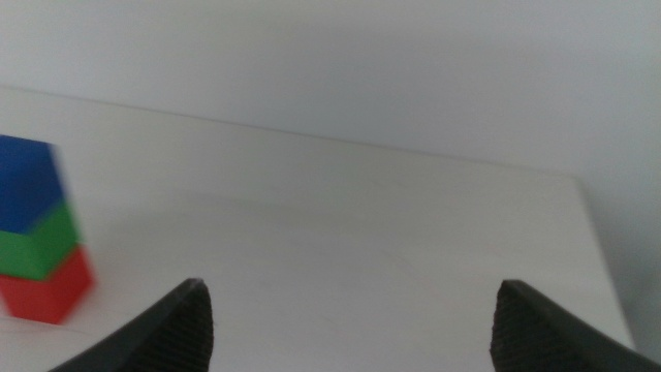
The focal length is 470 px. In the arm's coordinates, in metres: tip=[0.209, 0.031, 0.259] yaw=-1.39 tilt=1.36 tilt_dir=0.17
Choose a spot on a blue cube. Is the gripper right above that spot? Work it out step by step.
Blue cube: pixel (31, 186)
Where the gripper would land: below the picture
Offset right in the picture ≈ -0.214 m
Offset up in the picture ≈ 0.197 m
Picture right, in the arm's axes = (cos(yaw), sin(yaw)) = (cos(-1.39), sin(-1.39)) = (0.180, -0.984)
Picture up, in the arm's axes = (-sin(yaw), cos(yaw)) = (0.984, 0.180)
Move = offset right * picture right + offset up * picture up = -0.214 * (0.180, -0.984) + 0.197 * (0.984, 0.180) = (0.155, 0.246) m
New position = tip + move = (0.209, 0.031) + (0.155, 0.246) = (0.364, 0.277) m
Distance to move = sqrt(0.155^2 + 0.246^2) = 0.291 m
Lined up (within 0.02 m)? 0.291 >= 0.02, so no
